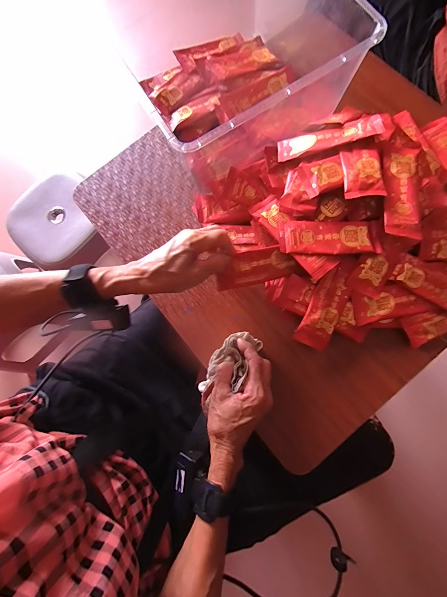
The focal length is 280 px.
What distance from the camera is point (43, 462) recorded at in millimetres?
239

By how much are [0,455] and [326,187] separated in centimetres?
44.5

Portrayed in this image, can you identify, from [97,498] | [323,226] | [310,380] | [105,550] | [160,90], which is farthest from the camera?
[160,90]

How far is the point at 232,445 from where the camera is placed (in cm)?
33.1

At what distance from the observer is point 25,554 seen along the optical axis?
0.193 meters

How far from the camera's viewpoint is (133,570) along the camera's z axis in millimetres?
251

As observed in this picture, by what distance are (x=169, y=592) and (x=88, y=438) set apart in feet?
0.608

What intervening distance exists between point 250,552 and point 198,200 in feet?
5.702

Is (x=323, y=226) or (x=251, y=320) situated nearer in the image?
(x=323, y=226)

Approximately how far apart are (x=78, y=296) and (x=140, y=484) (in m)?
0.240

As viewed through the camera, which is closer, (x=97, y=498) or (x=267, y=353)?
(x=97, y=498)

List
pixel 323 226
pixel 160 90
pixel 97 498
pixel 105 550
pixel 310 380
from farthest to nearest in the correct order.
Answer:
pixel 160 90
pixel 310 380
pixel 323 226
pixel 97 498
pixel 105 550

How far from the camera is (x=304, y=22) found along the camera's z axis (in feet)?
1.659

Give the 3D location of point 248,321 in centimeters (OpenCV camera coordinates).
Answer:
(3.9, 3.6, 42.8)

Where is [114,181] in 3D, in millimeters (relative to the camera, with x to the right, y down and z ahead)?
(-187, -201, 483)

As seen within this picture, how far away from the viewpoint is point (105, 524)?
265mm

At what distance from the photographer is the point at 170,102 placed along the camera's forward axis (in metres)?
0.468

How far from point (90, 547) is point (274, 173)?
48.0 centimetres

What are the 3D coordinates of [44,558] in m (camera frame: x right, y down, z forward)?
(-0.130, 0.188, 0.204)

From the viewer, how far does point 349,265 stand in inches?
15.34

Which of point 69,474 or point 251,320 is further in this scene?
point 251,320

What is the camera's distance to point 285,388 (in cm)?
41.7

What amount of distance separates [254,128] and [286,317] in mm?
307
